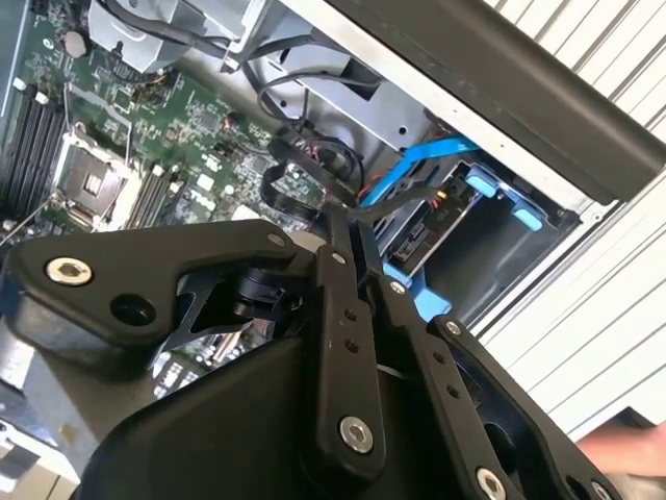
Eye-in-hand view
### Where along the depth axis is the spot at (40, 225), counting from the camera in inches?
I'd say 17.0 inches.

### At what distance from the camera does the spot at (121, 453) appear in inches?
2.1 inches, roughly.

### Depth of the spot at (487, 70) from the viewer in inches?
7.2 inches from the camera.

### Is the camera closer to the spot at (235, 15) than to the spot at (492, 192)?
no

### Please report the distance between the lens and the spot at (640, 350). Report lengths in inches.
Approximately 16.2 inches.

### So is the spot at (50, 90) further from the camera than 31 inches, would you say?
no

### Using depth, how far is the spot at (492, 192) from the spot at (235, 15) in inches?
Somewhere around 7.3 inches.

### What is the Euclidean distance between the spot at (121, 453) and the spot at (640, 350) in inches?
Straight line: 19.7 inches.

